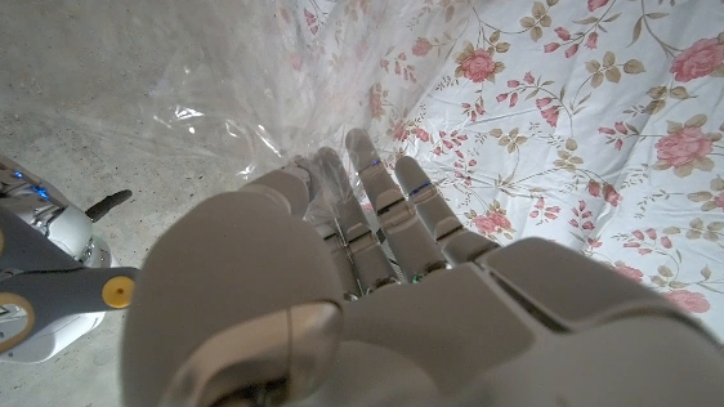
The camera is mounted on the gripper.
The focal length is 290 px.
Give the pixel coordinates of the flowered curtain.
[607, 128]
